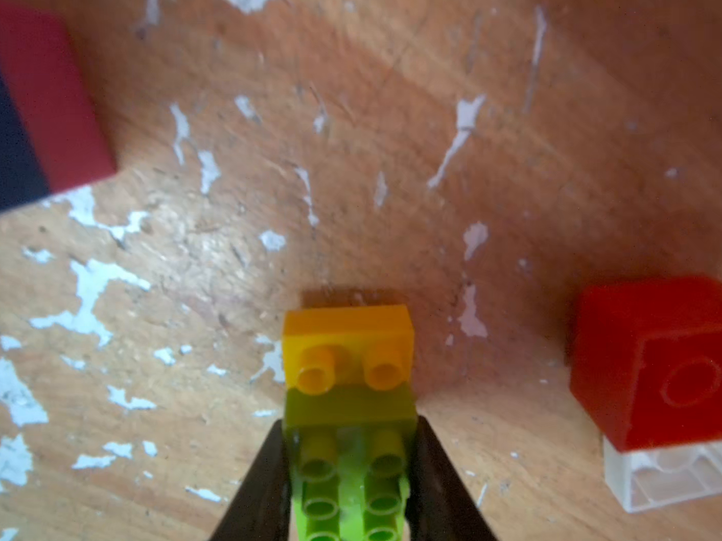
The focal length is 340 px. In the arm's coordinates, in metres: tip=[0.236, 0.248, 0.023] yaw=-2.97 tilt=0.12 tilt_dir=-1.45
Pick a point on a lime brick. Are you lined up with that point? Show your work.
Lime brick: pixel (350, 494)
Going straight down, the gripper lands at: (352, 436)
Error right in the image ~ 0.000 m
Error up in the image ~ -0.007 m
Image right, in the arm's axes = (cos(yaw), sin(yaw)) = (cos(-2.97), sin(-2.97)) = (-0.985, -0.171)
Image up, in the arm's axes = (-sin(yaw), cos(yaw)) = (0.171, -0.985)
Move = error right * image right + error up * image up = 0.000 * (-0.985, -0.171) + (-0.007) * (0.171, -0.985) = (-0.001, 0.007) m
Target = tip + move = (0.236, 0.248) + (-0.001, 0.007) = (0.235, 0.255) m
Length of the move = sqrt((-0.001)**2 + 0.007**2) = 0.007 m
Lined up (within 0.02 m)? 0.007 < 0.02, so yes
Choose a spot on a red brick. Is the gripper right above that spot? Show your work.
Red brick: pixel (677, 361)
Going straight down, the gripper lands at: (352, 436)
Error right in the image ~ 0.072 m
Error up in the image ~ 0.031 m
Image right, in the arm's axes = (cos(yaw), sin(yaw)) = (cos(-2.97), sin(-2.97)) = (-0.985, -0.171)
Image up, in the arm's axes = (-sin(yaw), cos(yaw)) = (0.171, -0.985)
Move = error right * image right + error up * image up = 0.072 * (-0.985, -0.171) + 0.031 * (0.171, -0.985) = (-0.066, -0.043) m
Target = tip + move = (0.236, 0.248) + (-0.066, -0.043) = (0.170, 0.205) m
Length of the move = sqrt((-0.066)**2 + (-0.043)**2) = 0.079 m
Lined up (within 0.02 m)? 0.079 >= 0.02, so no
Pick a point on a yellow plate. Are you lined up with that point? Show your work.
Yellow plate: pixel (348, 335)
Going straight down, the gripper lands at: (352, 436)
Error right in the image ~ 0.000 m
Error up in the image ~ 0.033 m
Image right, in the arm's axes = (cos(yaw), sin(yaw)) = (cos(-2.97), sin(-2.97)) = (-0.985, -0.171)
Image up, in the arm's axes = (-sin(yaw), cos(yaw)) = (0.171, -0.985)
Move = error right * image right + error up * image up = 0.000 * (-0.985, -0.171) + 0.033 * (0.171, -0.985) = (0.006, -0.033) m
Target = tip + move = (0.236, 0.248) + (0.006, -0.033) = (0.242, 0.215) m
Length of the move = sqrt(0.006**2 + (-0.033)**2) = 0.034 m
Lined up (within 0.02 m)? 0.034 >= 0.02, so no
